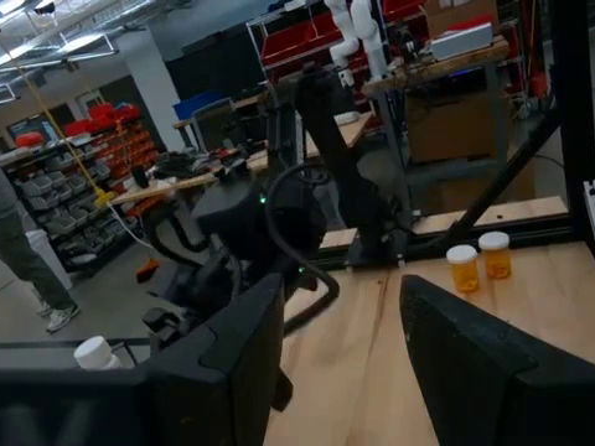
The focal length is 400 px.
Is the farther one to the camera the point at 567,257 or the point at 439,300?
the point at 567,257

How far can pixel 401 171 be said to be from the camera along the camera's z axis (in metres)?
2.362

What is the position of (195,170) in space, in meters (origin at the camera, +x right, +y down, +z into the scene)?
(-0.676, -0.349, 2.687)

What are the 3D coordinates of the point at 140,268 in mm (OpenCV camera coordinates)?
(-1373, 397, 3554)

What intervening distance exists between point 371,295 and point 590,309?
33.4cm

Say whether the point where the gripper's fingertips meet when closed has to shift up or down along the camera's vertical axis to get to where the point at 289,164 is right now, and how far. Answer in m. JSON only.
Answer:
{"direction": "up", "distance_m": 0.089}

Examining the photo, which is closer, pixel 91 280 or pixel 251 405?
pixel 251 405

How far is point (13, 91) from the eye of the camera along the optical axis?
16.945 feet

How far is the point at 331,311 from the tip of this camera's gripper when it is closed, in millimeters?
632

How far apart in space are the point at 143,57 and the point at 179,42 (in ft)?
1.757

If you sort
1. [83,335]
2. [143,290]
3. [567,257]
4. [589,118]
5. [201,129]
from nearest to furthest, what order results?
[589,118] → [567,257] → [83,335] → [143,290] → [201,129]

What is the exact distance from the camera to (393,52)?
94.06 inches

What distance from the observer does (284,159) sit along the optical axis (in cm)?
47.4

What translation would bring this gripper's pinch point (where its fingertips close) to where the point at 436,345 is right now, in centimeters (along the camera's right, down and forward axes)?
(1.5, 0.5, -2.7)

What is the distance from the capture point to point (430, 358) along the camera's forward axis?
0.085 meters

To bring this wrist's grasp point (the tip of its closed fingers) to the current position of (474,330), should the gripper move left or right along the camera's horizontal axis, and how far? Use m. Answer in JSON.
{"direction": "right", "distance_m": 0.018}

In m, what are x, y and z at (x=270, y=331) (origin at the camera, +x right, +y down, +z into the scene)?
(-0.005, 0.023, 0.083)

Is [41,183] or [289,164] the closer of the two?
[289,164]

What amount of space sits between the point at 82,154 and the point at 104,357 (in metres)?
4.136

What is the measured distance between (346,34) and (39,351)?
291.5cm

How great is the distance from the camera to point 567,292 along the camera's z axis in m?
0.569

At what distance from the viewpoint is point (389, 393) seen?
0.519 m

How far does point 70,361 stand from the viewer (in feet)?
8.443

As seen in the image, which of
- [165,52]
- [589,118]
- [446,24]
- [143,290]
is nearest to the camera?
[589,118]

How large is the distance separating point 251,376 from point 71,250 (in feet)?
14.563

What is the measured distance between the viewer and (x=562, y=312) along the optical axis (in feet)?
1.770

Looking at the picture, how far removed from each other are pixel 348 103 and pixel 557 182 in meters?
1.469
